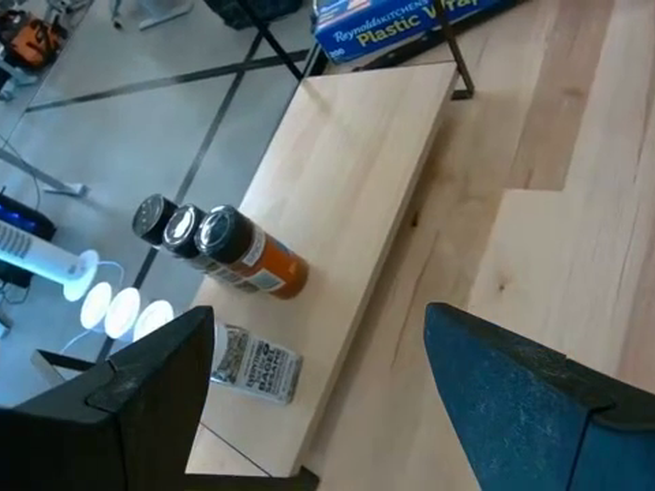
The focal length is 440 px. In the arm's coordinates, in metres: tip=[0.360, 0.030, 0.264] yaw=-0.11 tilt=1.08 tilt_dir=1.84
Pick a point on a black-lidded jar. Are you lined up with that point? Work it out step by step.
Black-lidded jar: pixel (179, 236)
Going straight down, the gripper lands at: (523, 466)
Error right in the image: about -0.187 m
Error up in the image: about 0.174 m
Image right, in the arm's axes = (cos(yaw), sin(yaw)) = (cos(-0.11), sin(-0.11)) = (0.994, -0.110)
Image up, in the arm's axes = (-sin(yaw), cos(yaw)) = (0.110, 0.994)
Move = error right * image right + error up * image up = -0.187 * (0.994, -0.110) + 0.174 * (0.110, 0.994) = (-0.167, 0.194) m
Target = tip + move = (0.360, 0.030) + (-0.167, 0.194) = (0.193, 0.224) m
Distance to move = sqrt((-0.167)^2 + 0.194^2) = 0.256 m
Lined up (within 0.02 m)? 0.256 >= 0.02, so no
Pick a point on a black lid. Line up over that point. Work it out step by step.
Black lid: pixel (154, 212)
Going straight down, the gripper lands at: (523, 466)
Error right in the image: about -0.215 m
Error up in the image: about 0.208 m
Image right, in the arm's axes = (cos(yaw), sin(yaw)) = (cos(-0.11), sin(-0.11)) = (0.994, -0.110)
Image up, in the arm's axes = (-sin(yaw), cos(yaw)) = (0.110, 0.994)
Move = error right * image right + error up * image up = -0.215 * (0.994, -0.110) + 0.208 * (0.110, 0.994) = (-0.191, 0.230) m
Target = tip + move = (0.360, 0.030) + (-0.191, 0.230) = (0.169, 0.260) m
Distance to move = sqrt((-0.191)^2 + 0.230^2) = 0.299 m
Lined up to begin with (within 0.02 m)? 0.299 >= 0.02, so no
